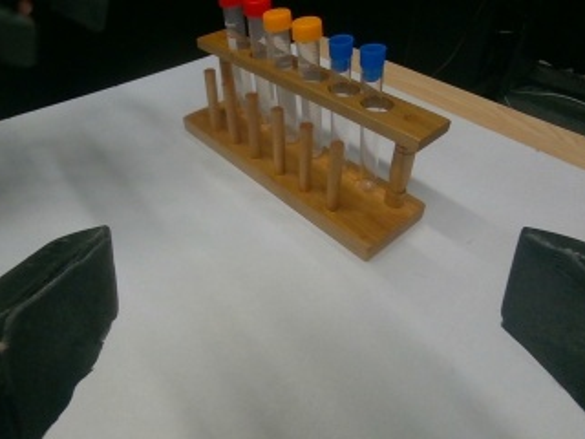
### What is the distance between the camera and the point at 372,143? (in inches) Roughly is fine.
It's about 11 inches away.

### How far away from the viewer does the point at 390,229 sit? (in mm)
Looks like 286 millimetres.

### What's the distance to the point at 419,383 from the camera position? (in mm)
222 millimetres from the camera.

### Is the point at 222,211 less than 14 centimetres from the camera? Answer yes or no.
No

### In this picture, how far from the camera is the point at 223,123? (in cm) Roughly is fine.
39 centimetres or so.

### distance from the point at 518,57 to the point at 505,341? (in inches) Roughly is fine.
Just about 61 inches.

